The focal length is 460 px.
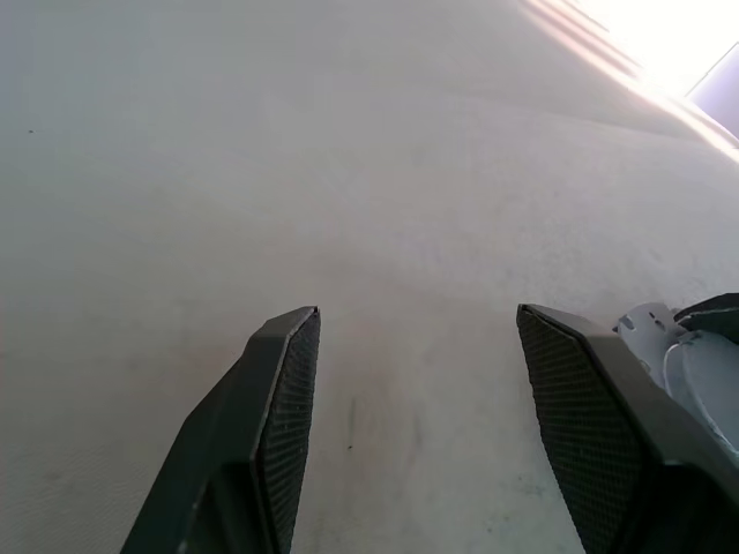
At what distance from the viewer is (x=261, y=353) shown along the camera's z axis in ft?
0.238

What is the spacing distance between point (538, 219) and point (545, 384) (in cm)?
14.7

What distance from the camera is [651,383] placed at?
2.56 inches

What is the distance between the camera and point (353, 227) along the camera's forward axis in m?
0.170

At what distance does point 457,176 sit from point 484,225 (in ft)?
0.109

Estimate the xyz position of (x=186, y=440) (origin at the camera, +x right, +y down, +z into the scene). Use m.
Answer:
(-0.025, 0.022, 0.061)

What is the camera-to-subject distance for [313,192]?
174 millimetres

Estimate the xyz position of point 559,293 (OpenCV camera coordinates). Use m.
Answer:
(0.078, 0.006, 0.188)

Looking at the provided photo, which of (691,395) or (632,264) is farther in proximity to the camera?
(632,264)

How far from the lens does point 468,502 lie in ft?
0.369

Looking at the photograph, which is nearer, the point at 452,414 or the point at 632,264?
the point at 452,414

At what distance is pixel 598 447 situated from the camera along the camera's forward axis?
2.61 inches

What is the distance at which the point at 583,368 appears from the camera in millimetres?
71

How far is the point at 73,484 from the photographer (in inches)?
3.11

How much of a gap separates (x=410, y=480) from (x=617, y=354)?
63 mm

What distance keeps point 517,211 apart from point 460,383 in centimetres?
11.2

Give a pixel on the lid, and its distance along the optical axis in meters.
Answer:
(698, 369), 0.157 meters
